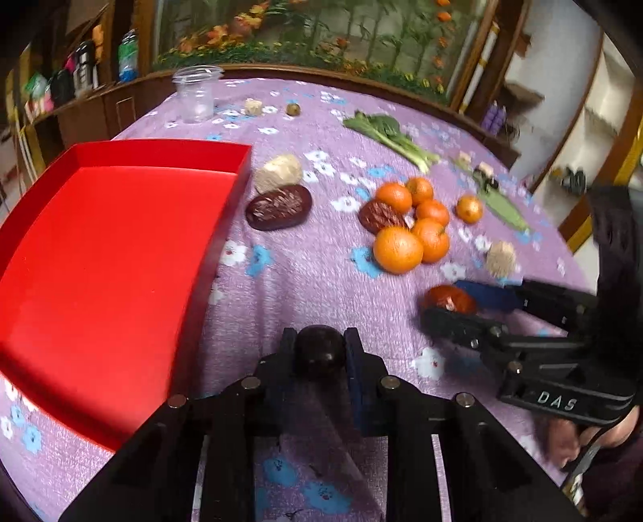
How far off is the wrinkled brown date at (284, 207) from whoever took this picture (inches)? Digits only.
6.7
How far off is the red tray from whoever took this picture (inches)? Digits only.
5.1
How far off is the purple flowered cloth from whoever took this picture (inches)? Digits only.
6.5
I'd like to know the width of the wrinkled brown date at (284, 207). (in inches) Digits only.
1.2
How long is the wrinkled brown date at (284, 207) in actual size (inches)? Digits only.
2.0
